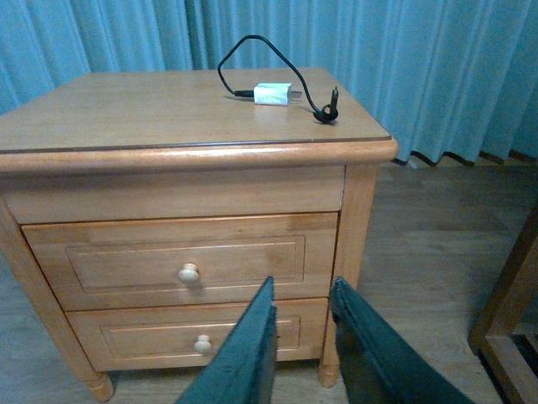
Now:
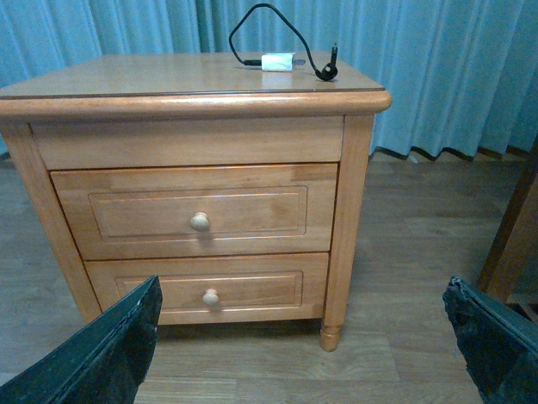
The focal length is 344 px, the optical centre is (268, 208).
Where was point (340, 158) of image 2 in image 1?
[341, 207]
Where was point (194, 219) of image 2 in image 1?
[182, 271]
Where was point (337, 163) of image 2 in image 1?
[338, 212]
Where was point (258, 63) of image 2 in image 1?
[250, 94]
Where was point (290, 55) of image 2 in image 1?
[285, 87]
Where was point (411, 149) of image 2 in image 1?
[411, 154]
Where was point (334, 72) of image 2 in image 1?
[334, 115]
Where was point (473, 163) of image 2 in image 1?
[474, 169]
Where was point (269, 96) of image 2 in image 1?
[262, 149]
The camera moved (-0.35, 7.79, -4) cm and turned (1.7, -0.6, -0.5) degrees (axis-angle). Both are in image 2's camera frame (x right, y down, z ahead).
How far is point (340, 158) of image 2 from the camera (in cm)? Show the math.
In image 1: (341, 207)
Lens distortion: small
With the camera's turn undone = (341, 207) rotated by (-1.7, 0.6, 0.5) degrees = (345, 218)
Disparity in y = 218 - 158 = 60 px
Pixels from centre = 218 - 208 = 10 px
Depth = (focal length * move down - pixels from centre * move ahead) / disparity = (344 * 7.79 - 10 * (-4)) / 60 = (2679.76 - (-40)) / 60 = 2719.76 / 60 = 45.3 cm
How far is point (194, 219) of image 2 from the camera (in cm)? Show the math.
In image 1: (182, 271)
Lens distortion: small
With the camera's turn undone = (182, 271) rotated by (-1.7, 0.6, 0.5) degrees = (185, 281)
Disparity in y = 281 - 219 = 62 px
Pixels from centre = 281 - 208 = 73 px
Depth = (focal length * move down - pixels from centre * move ahead) / disparity = (344 * 7.79 - 73 * (-4)) / 62 = (2679.76 - (-292)) / 62 = 2971.76 / 62 = 47.9 cm
